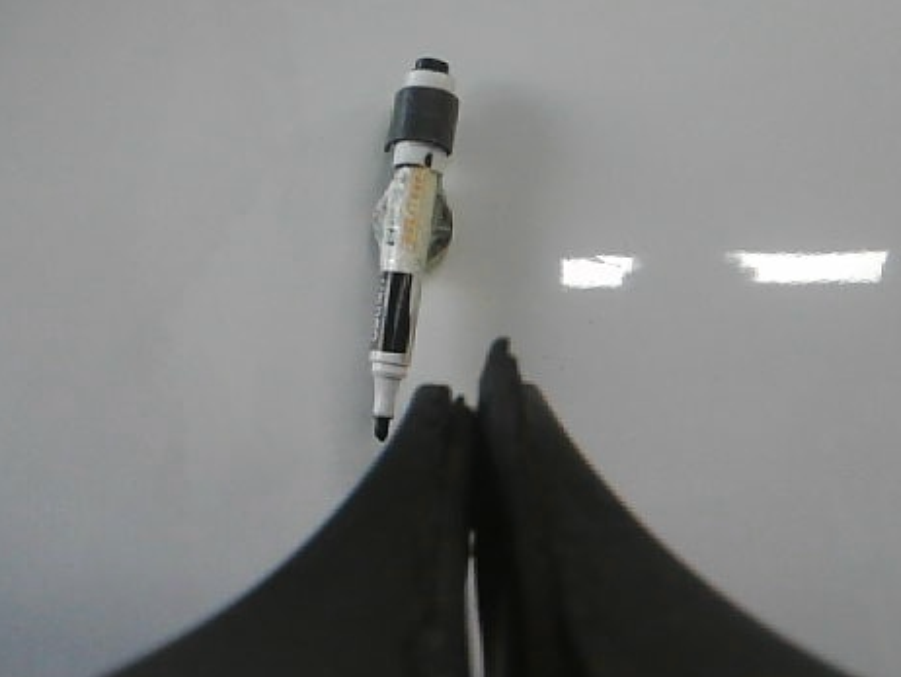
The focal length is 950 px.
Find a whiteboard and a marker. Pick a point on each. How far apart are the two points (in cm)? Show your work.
Whiteboard: at (831, 43), depth ≈ 37.9 cm
Marker: at (404, 248), depth ≈ 34.0 cm
Offset in the image plane ≈ 18.4 cm
Depth offset = 37.9 − 34.0 = 3.9 cm
Straight-line distance = √(offset in the image plane² + depth offset²) = √(18.4² + 3.9²) = 18.8 cm
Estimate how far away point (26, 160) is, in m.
0.373
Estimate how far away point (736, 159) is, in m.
0.373
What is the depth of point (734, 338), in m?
0.363
